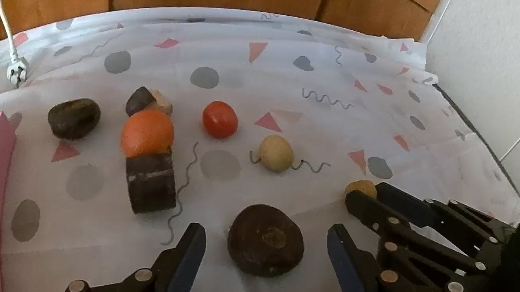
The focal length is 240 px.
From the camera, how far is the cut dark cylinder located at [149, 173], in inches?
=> 4.7in.
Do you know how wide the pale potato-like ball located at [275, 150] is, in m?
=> 0.026m.
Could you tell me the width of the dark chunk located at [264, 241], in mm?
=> 43mm.
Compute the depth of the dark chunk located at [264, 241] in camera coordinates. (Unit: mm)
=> 126mm.
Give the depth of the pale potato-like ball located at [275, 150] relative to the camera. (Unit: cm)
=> 17.8cm.
